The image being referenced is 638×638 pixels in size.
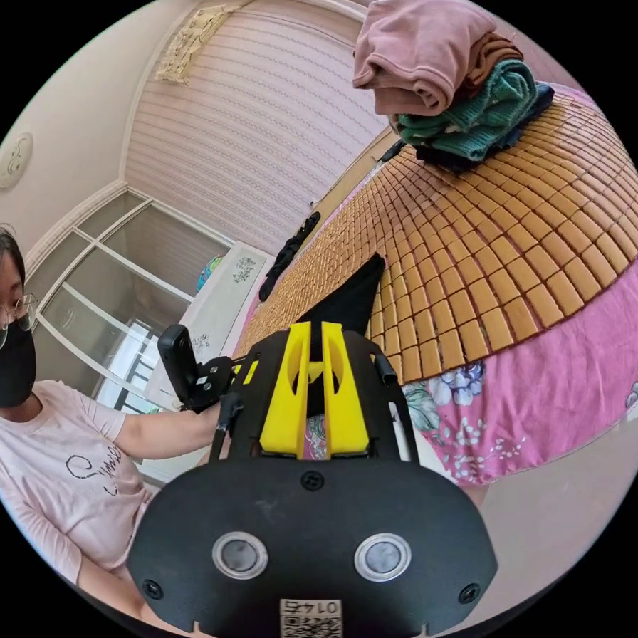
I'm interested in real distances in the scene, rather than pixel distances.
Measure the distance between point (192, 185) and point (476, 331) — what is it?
7.515ft

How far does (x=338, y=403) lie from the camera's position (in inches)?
2.75

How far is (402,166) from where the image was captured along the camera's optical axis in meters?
0.426

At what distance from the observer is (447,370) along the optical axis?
14.5cm

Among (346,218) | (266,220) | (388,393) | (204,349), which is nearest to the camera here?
(388,393)

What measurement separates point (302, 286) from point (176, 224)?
2.056 meters

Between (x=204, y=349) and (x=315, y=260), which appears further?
(x=204, y=349)

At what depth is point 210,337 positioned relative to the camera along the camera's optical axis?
1.369m

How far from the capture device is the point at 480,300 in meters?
0.142

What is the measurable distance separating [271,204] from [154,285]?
128.1 centimetres

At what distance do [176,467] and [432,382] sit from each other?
5.371 ft

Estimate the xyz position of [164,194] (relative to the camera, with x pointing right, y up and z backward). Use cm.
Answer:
(-160.4, 131.5, -146.8)

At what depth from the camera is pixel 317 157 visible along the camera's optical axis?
129.4cm

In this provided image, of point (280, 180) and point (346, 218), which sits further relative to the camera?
point (280, 180)

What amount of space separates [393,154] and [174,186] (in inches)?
80.95

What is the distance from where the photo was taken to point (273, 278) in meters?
1.290

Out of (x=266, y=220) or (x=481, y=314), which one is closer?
(x=481, y=314)

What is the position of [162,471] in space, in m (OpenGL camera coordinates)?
(-1.067, -1.036, -0.853)

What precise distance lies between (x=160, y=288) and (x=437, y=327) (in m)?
1.936

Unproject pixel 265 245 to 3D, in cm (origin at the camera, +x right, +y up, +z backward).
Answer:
(-57.3, 79.0, -200.8)

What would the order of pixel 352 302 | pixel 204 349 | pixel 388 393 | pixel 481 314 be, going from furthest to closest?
pixel 204 349 > pixel 352 302 > pixel 481 314 > pixel 388 393

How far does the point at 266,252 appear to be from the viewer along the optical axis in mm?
2073

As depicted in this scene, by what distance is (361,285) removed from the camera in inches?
12.00
